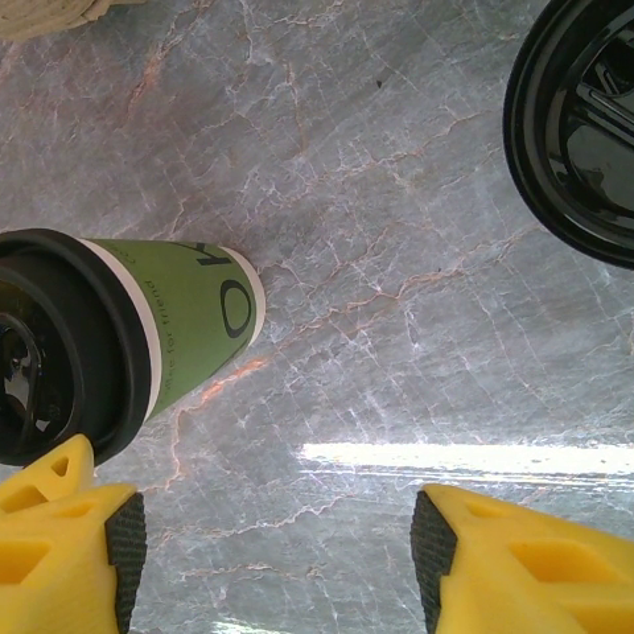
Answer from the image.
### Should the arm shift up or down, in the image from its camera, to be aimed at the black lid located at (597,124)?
up

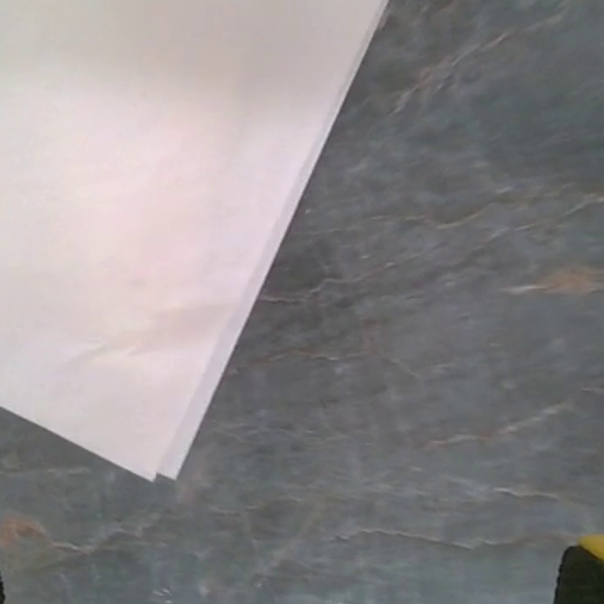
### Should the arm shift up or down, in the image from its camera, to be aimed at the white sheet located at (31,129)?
up

